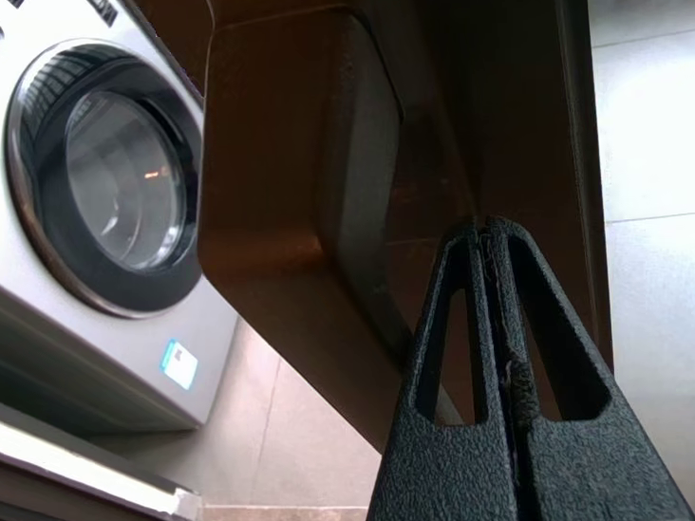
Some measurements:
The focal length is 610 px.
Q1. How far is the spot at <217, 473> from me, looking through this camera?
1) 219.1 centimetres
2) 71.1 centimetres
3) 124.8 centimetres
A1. 3) 124.8 centimetres

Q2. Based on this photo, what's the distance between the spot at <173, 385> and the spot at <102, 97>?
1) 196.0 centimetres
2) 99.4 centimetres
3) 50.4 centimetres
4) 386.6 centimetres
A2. 3) 50.4 centimetres

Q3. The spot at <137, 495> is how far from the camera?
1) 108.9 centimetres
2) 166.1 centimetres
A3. 1) 108.9 centimetres

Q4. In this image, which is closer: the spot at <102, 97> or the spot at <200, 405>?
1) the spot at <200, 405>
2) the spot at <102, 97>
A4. 2) the spot at <102, 97>

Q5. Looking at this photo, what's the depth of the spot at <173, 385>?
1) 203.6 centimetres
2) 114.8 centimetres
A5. 2) 114.8 centimetres

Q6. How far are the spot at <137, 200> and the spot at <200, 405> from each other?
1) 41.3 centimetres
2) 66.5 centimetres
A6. 1) 41.3 centimetres

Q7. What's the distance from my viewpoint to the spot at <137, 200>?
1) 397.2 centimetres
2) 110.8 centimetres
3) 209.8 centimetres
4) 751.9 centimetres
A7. 2) 110.8 centimetres

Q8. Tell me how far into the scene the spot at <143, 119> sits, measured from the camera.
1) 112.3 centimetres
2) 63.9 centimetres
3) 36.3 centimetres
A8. 1) 112.3 centimetres

